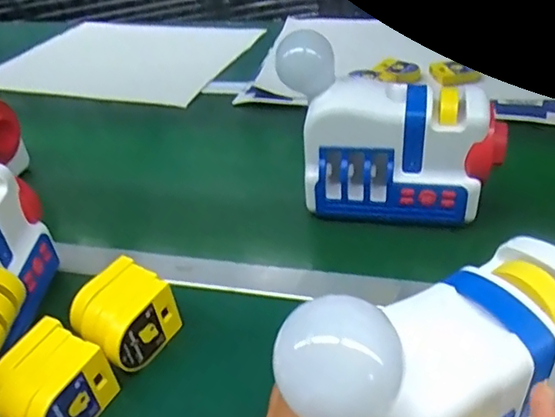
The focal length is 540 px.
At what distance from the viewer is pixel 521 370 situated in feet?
0.933

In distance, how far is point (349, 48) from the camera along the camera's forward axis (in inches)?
50.81

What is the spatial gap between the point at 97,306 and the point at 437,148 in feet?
1.158

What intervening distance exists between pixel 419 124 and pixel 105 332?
349 millimetres

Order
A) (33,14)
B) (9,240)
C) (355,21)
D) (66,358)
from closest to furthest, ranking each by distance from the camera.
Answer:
1. (66,358)
2. (9,240)
3. (355,21)
4. (33,14)

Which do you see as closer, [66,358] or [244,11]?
[66,358]

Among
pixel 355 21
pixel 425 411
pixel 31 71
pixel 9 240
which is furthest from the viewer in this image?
pixel 355 21

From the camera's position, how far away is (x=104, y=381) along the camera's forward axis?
1.429ft

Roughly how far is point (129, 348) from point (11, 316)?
0.111m

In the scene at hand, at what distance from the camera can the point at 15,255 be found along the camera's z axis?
51.4 cm

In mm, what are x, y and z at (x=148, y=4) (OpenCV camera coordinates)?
(-327, -519, 1369)

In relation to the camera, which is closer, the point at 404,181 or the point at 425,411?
the point at 425,411

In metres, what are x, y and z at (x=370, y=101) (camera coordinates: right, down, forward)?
(0.092, -0.107, 0.537)

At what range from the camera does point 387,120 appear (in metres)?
0.531

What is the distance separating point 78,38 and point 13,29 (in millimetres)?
307

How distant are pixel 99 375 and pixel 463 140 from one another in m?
0.393

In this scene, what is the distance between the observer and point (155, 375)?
0.473 metres

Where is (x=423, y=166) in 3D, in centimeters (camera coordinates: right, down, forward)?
(14.9, -4.3, 55.2)

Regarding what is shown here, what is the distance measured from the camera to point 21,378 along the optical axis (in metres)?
0.411

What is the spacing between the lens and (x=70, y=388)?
0.406 metres

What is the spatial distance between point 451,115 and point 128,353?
1.219ft

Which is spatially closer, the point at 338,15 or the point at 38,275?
the point at 38,275

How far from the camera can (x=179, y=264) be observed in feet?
1.886
